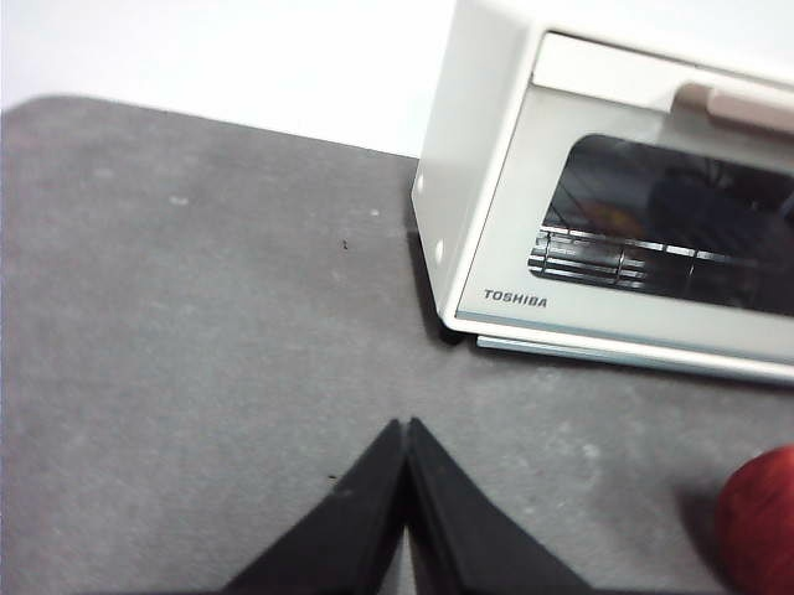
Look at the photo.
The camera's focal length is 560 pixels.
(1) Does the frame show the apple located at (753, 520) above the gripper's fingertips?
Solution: no
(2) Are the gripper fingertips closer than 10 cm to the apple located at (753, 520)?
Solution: no
